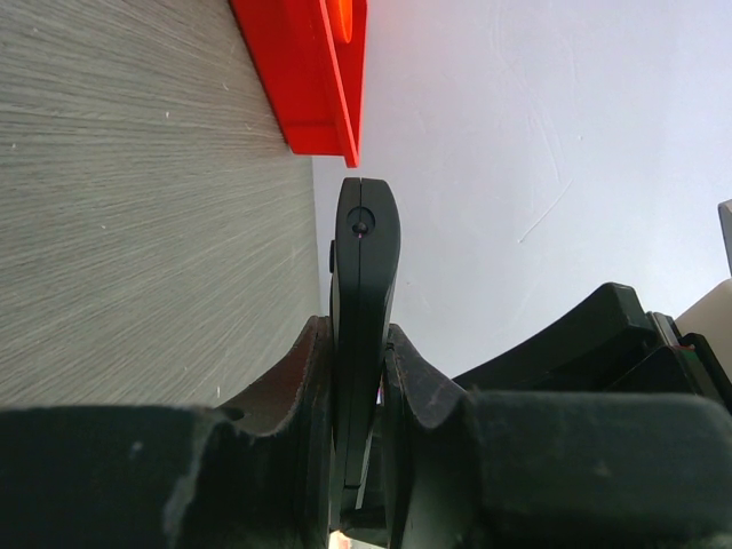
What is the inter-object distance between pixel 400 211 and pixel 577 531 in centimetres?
67.7

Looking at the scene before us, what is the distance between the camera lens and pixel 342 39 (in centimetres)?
54.8

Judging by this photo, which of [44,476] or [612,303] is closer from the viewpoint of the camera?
[44,476]

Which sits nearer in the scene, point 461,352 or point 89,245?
point 89,245

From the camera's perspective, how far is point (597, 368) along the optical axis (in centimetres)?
15.8

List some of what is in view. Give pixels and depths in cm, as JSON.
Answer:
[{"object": "remote control", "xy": [366, 252], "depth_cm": 9.3}, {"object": "table", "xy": [137, 229], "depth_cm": 23.7}]

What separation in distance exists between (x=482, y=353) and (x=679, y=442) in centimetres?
73.8

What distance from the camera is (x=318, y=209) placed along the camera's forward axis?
2.165 feet

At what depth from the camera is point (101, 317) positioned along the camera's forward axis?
0.686 feet

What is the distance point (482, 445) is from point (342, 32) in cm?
58.9

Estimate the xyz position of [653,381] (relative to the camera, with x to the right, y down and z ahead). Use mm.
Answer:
(92, 34, 143)

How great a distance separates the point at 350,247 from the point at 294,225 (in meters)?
0.46

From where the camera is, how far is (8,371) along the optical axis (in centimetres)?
16.2

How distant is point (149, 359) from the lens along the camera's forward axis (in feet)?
0.81

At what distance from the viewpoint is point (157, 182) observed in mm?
255

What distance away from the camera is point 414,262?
71.5 cm

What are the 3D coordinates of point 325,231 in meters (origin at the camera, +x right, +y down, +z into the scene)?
(-0.063, -0.068, 0.675)

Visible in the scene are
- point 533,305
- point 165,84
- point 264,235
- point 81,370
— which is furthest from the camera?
point 533,305
